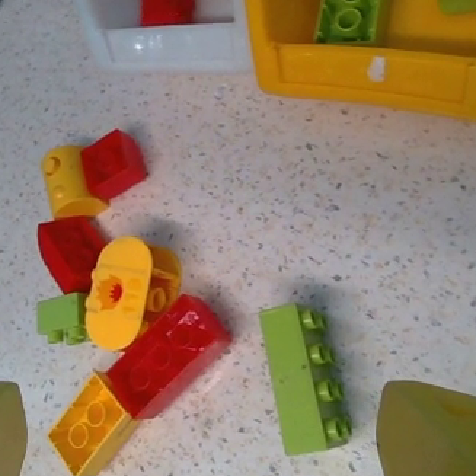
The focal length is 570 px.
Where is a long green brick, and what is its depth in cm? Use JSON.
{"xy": [307, 387], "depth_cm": 24.6}
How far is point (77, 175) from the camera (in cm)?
36.3
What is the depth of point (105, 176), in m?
0.356
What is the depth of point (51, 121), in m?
0.427
